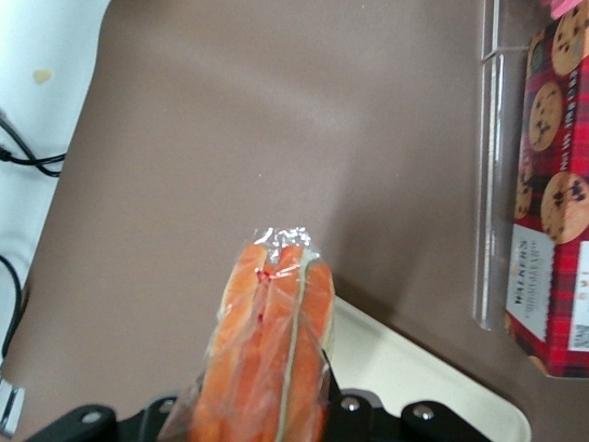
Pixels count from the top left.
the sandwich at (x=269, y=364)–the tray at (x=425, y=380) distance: 32.4 cm
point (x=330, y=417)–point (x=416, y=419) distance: 2.1 cm
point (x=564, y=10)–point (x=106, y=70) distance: 40.1 cm
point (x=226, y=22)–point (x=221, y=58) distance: 3.4 cm
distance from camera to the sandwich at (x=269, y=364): 12.2 cm
